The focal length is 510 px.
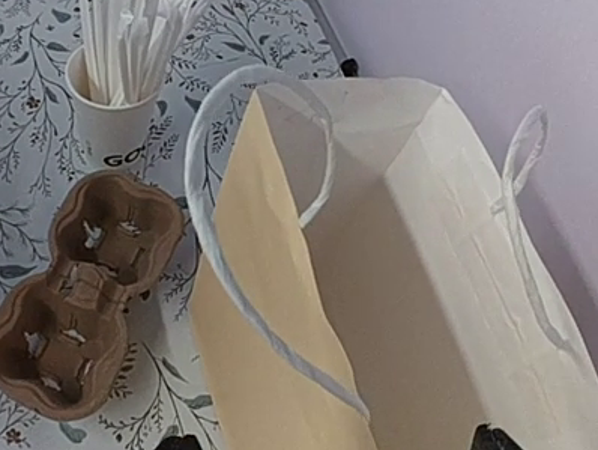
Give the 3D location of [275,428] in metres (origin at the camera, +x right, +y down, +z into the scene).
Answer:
(-0.013, 0.109, 0.261)

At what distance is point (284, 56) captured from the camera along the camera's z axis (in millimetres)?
636

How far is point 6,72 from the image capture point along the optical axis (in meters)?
0.496

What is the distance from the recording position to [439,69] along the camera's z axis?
1.746 ft

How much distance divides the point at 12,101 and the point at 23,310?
0.826 feet

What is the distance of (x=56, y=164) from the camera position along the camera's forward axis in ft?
1.524

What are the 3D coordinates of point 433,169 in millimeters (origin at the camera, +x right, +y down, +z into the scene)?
(73, -30, 272)

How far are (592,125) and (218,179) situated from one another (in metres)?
0.355

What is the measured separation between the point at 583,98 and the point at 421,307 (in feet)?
0.787

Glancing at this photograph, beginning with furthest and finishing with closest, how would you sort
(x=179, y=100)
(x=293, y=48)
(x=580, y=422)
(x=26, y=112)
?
(x=293, y=48)
(x=179, y=100)
(x=26, y=112)
(x=580, y=422)

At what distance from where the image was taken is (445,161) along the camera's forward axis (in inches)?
10.42

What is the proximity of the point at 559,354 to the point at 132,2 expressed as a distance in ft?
1.216

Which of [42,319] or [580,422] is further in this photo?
[42,319]

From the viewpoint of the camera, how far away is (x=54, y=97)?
1.642ft

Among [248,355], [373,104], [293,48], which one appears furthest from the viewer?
[293,48]

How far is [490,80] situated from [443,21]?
96 mm

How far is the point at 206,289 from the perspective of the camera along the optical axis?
351mm

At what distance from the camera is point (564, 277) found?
42.0 centimetres

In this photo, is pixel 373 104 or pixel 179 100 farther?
pixel 179 100

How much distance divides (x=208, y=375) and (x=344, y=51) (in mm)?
486

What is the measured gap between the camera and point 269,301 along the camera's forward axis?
8.59 inches

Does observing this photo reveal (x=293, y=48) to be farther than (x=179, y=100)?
Yes

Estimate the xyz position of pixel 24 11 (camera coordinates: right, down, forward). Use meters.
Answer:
(-0.352, -0.264, 0.549)
